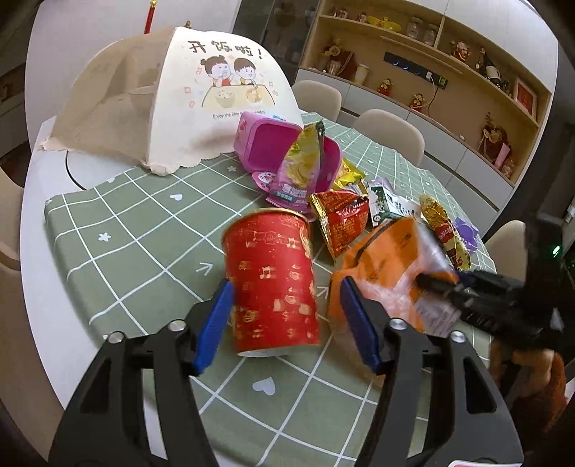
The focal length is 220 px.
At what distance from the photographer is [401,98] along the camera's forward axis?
3.925 feet

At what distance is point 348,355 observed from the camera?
148 millimetres

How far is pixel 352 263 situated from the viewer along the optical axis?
178 mm

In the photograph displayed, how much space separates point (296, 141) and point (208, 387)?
26.8cm

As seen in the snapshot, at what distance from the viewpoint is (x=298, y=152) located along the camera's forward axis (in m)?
0.255

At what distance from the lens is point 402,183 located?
0.463m

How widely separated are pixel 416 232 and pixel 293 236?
0.463 ft

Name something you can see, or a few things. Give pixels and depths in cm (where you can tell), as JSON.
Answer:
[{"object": "fabric food cover", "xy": [173, 97], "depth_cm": 25.3}, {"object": "pink bin", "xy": [266, 143], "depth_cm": 28.3}, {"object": "green checked tablecloth", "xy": [144, 230], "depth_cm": 18.4}, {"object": "orange bubble mailer", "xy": [388, 273]}, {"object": "snack bag", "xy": [302, 169], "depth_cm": 24.3}, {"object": "red paper cup", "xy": [273, 280], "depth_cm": 11.3}]

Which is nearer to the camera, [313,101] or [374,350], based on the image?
[374,350]

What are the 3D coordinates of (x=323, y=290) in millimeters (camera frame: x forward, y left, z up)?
(191, -35, -55)

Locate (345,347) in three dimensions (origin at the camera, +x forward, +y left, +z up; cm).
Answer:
(15.2, -4.8, -9.4)

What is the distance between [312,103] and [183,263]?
4.180 ft

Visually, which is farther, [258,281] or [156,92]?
[156,92]

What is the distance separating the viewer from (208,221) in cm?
21.6

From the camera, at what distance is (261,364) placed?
13.0 cm

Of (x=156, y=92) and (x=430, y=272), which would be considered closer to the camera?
(x=430, y=272)

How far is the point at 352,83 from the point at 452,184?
2.950 feet

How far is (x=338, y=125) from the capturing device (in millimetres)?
732
